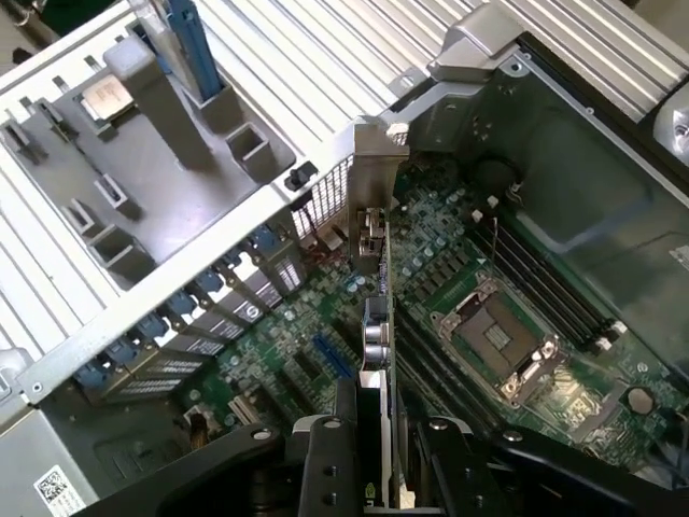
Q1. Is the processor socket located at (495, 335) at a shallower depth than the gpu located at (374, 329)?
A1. no

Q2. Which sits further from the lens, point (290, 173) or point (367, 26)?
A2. Point (367, 26).

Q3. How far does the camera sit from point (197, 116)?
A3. Roughly 16.5 inches.

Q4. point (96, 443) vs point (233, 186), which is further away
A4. The more distant is point (233, 186).

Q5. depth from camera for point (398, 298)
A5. Somewhere near 14.4 inches.

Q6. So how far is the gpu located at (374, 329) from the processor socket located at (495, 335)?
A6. Approximately 9.4 inches.

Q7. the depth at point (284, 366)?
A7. Approximately 13.9 inches.

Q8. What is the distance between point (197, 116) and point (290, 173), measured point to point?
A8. Close to 9.3 inches.

